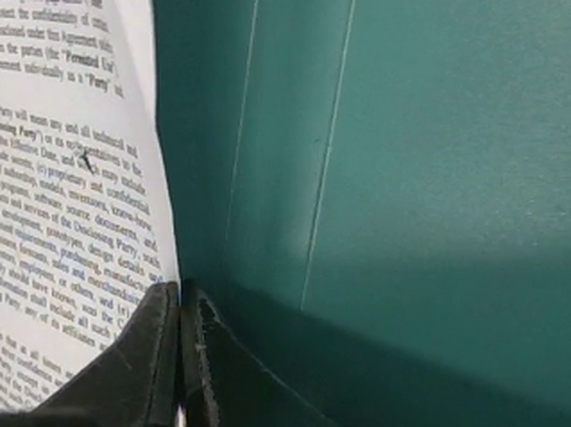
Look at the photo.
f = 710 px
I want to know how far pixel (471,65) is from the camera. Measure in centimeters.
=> About 11.2cm
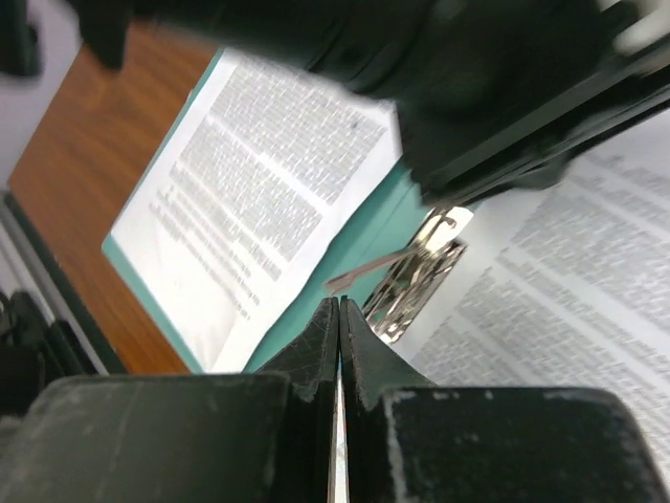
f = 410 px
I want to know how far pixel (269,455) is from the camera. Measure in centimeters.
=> About 3.2cm
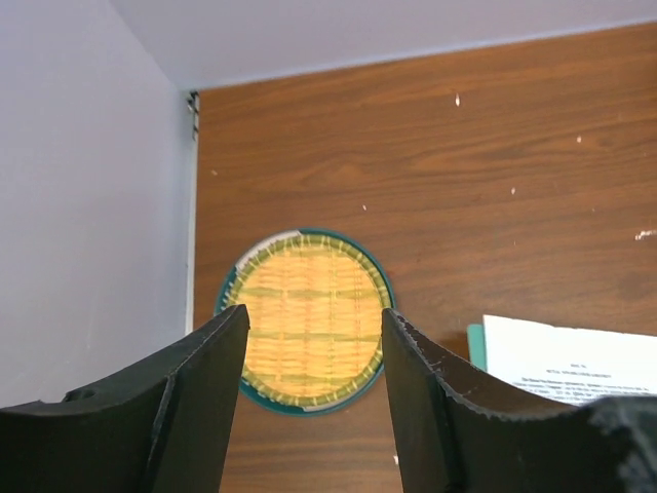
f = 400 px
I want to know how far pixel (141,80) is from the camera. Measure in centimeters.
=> About 46.3cm
